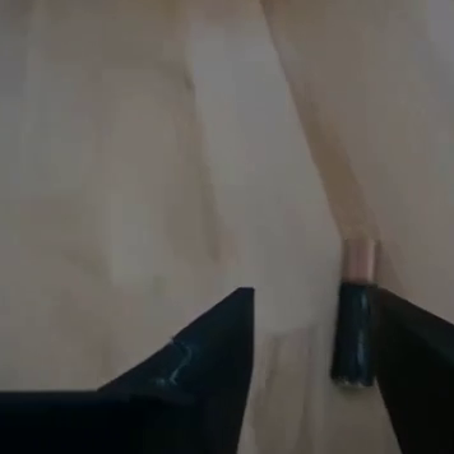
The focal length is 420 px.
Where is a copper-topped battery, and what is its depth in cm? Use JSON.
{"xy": [360, 248], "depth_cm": 15.9}
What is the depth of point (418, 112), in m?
0.19
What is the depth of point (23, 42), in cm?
25.4
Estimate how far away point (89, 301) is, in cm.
16.4
